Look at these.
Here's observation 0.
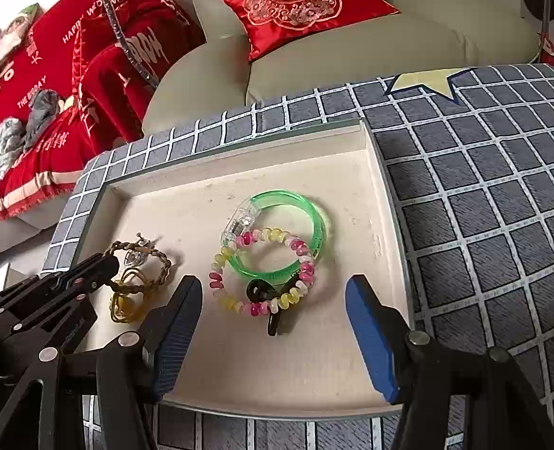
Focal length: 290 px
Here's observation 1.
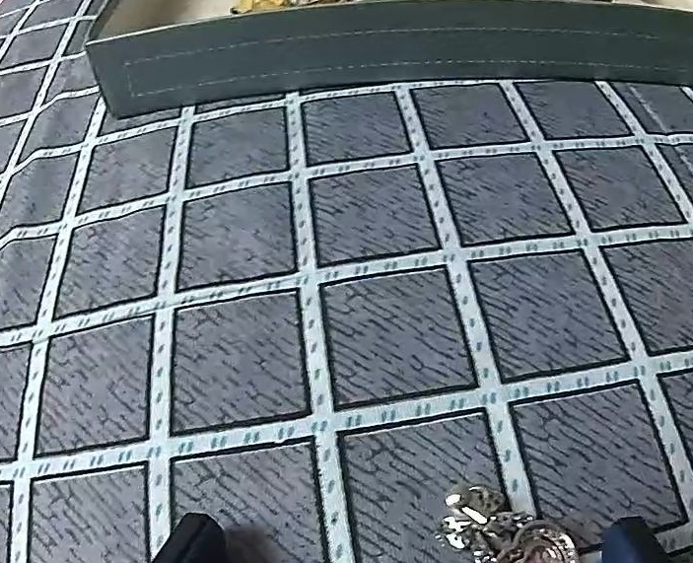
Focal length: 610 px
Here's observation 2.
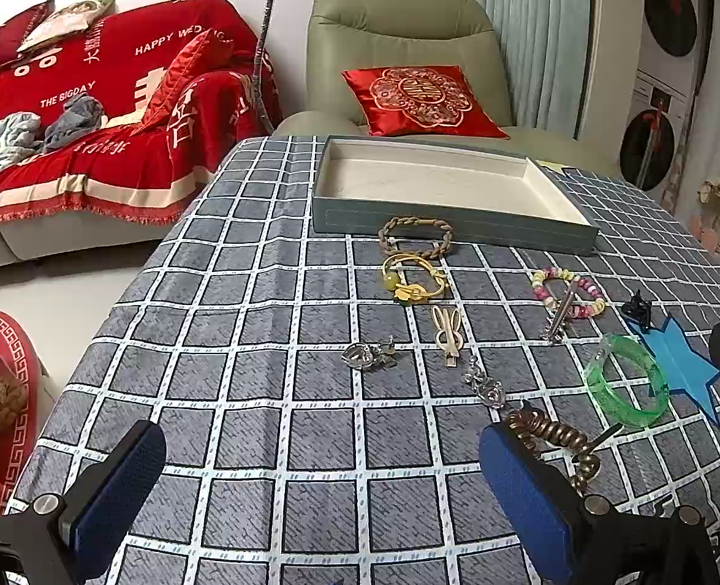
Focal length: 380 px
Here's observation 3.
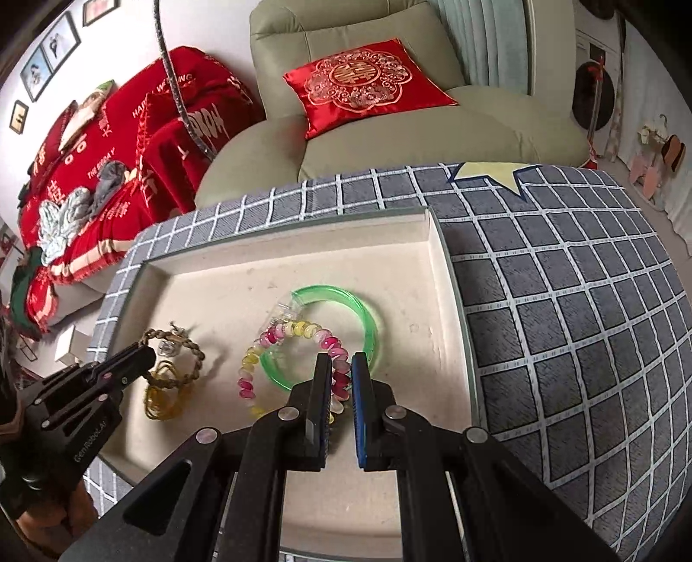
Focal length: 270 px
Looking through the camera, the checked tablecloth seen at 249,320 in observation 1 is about 15.5cm away.
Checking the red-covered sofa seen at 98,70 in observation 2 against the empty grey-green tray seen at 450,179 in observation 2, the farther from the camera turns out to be the red-covered sofa.
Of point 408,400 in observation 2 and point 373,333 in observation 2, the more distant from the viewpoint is point 373,333 in observation 2.
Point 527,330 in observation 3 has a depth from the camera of 14.6cm.
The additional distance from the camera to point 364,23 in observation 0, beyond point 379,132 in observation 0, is 30.7cm.
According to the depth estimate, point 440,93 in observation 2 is 103.1cm from the camera.
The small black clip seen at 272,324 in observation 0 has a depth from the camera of 18.2cm.
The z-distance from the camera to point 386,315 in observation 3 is 17.5cm.
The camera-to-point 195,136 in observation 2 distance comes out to 87.2cm.
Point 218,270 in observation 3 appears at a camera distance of 23.6cm.
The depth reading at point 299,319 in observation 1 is 15.4cm.
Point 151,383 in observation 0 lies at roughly 6.4cm from the camera.
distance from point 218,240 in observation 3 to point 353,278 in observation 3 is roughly 12.5cm
